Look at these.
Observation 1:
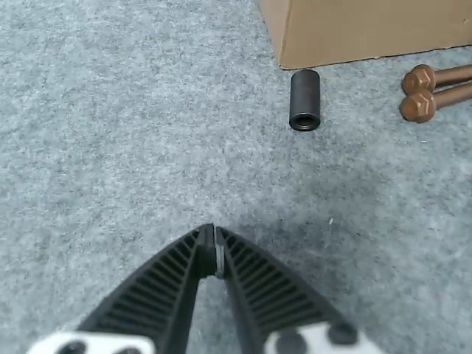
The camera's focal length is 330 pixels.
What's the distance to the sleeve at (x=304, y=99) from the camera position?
0.197m
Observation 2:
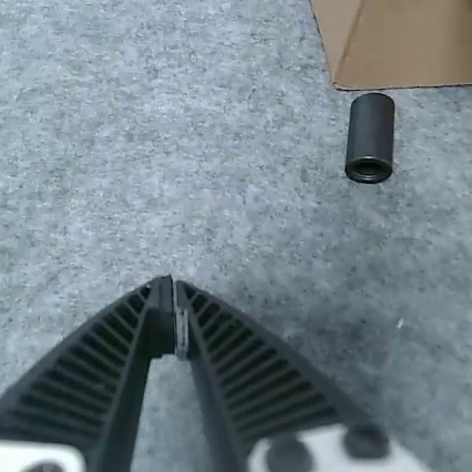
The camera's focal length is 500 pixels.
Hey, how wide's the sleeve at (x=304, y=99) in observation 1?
0.018m
